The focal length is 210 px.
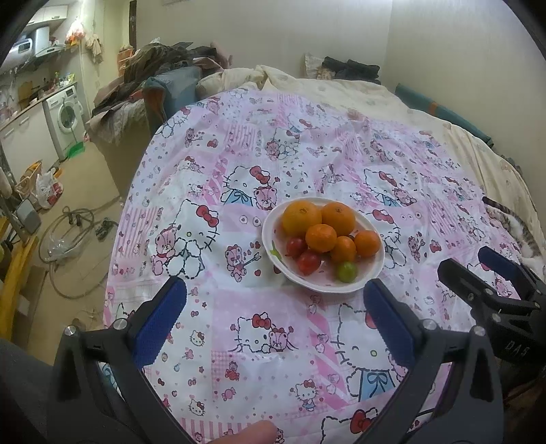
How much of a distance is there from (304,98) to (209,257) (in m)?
0.766

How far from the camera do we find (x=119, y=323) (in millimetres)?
60

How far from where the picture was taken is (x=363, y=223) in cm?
35.6

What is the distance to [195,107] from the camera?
479mm

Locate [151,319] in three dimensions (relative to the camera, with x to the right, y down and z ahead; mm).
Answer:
(-50, 41, 69)

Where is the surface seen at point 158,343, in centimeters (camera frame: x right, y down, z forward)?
(-5.0, 5.4, 7.0)

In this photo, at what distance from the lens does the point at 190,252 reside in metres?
0.273

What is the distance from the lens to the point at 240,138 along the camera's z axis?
51.7 centimetres

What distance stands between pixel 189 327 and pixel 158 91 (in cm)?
48.6

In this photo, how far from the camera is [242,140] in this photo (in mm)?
517

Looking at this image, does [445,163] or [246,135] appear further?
[445,163]

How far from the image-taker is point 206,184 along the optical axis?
14.96 inches

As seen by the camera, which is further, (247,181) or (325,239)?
(247,181)

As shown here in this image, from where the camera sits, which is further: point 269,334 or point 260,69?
point 260,69

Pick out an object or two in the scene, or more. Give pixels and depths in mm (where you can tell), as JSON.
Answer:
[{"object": "cream quilt", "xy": [341, 89], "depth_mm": 1106}, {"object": "striped cat", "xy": [512, 222]}, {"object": "washing machine", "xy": [64, 115]}, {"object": "white plate", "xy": [372, 273], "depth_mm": 276}, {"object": "pink cartoon-print cloth", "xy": [273, 341], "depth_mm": 218}]

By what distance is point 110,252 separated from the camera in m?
0.791

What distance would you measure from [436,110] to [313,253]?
1.344 metres

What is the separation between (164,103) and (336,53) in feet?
5.101
